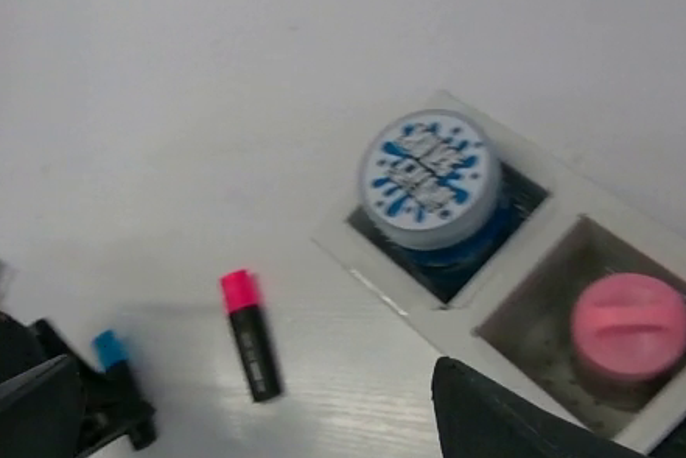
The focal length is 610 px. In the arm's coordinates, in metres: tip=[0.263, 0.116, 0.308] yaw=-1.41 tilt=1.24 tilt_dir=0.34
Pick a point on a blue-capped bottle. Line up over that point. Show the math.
Blue-capped bottle: at (433, 197)
Where the gripper would land: (478, 453)
Offset right in the image: about 0.021 m (as if seen from straight overhead; perspective puts the point's pixel left of the landing spot)
Offset up in the image: about 0.100 m
Image right, in the arm's axes = (cos(yaw), sin(yaw)) = (cos(-1.41), sin(-1.41)) = (0.160, -0.987)
Image up, in the arm's axes = (-sin(yaw), cos(yaw)) = (0.987, 0.160)
Move = offset right * image right + offset up * image up = 0.021 * (0.160, -0.987) + 0.100 * (0.987, 0.160) = (0.102, -0.005) m
Goal = tip + move = (0.263, 0.116) + (0.102, -0.005) = (0.365, 0.111) m
Distance to move = sqrt(0.102^2 + (-0.005)^2) = 0.102 m
Lined up already (within 0.02 m)? 0.102 >= 0.02, so no
